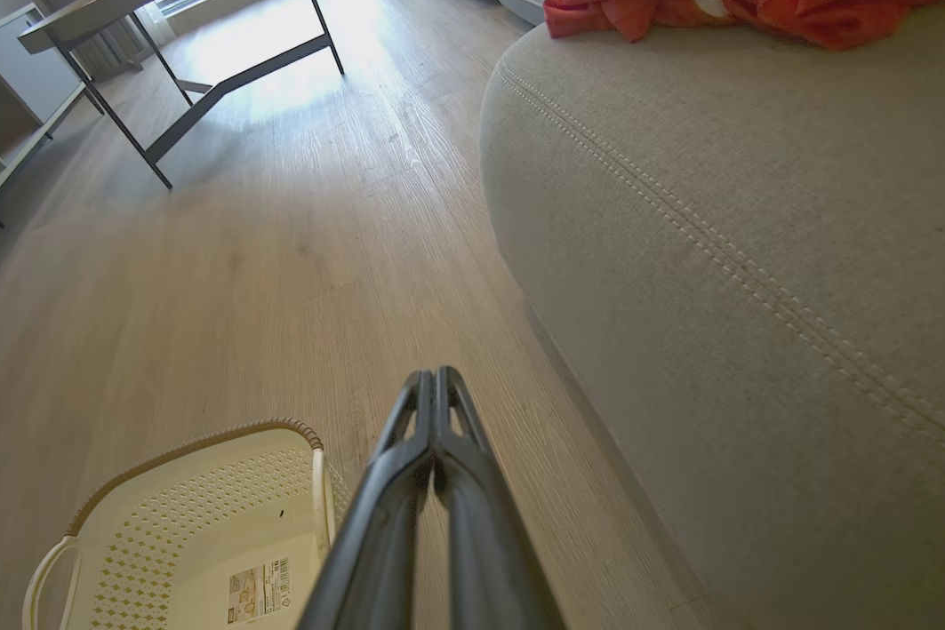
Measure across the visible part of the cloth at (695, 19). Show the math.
Physical span ≈ 21.6 cm
Edges: (546, 19), (901, 19)
Apparent span = 901 - 546 = 355 px
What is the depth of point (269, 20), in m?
2.402
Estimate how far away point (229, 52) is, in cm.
221.0
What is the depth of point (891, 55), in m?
0.206
